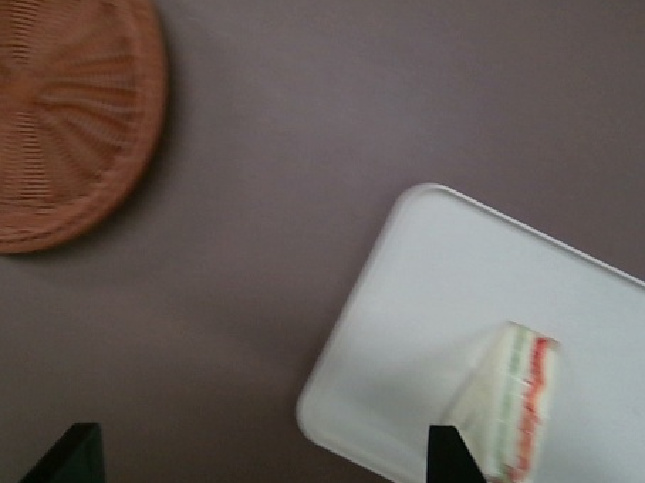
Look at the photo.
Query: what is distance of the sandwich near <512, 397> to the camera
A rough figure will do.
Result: 459mm
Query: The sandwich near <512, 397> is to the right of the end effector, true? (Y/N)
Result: Y
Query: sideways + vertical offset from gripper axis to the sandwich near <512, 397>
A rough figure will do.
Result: right: 182mm, then down: 115mm
